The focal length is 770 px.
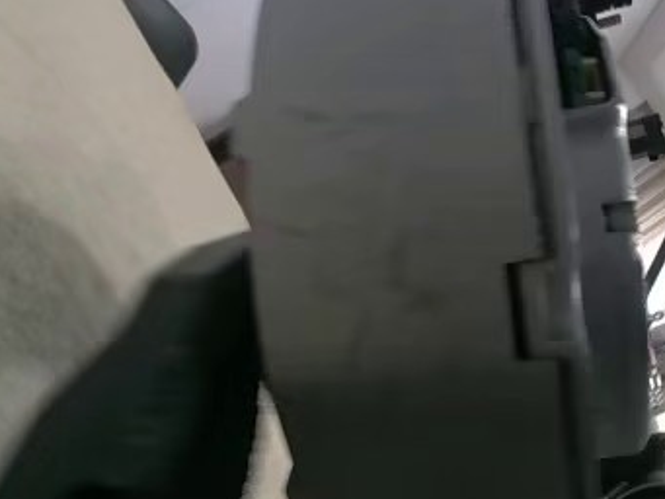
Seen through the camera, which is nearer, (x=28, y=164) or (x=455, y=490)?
(x=455, y=490)

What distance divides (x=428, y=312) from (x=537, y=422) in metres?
0.016

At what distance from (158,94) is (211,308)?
61.7 centimetres

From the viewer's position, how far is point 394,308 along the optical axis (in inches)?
3.02

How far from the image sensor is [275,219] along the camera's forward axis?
0.080 metres

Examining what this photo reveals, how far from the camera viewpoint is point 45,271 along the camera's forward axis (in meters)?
0.323

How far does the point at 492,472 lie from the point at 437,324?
0.058ft

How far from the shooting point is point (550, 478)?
7.9 cm

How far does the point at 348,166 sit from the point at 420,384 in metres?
0.024

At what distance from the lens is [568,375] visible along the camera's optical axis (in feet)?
0.242

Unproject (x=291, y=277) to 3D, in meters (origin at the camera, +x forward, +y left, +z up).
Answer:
(0.079, 0.004, -0.003)

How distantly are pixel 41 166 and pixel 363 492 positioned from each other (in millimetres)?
324

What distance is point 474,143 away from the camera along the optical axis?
7.6cm

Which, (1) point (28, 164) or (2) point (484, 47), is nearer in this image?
(2) point (484, 47)

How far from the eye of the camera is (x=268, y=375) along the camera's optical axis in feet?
0.264

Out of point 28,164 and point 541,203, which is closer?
point 541,203

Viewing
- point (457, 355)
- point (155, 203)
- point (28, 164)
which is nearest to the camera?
point (457, 355)

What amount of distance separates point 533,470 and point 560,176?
0.101 ft

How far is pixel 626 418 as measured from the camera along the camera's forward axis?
10.7 cm

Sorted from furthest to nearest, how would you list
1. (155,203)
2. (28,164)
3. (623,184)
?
(155,203)
(28,164)
(623,184)

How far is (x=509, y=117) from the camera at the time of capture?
7.6 cm

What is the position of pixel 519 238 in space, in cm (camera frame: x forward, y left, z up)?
(7.4, -1.8, 0.1)

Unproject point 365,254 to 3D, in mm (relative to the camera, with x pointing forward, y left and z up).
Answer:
(78, -4, 0)
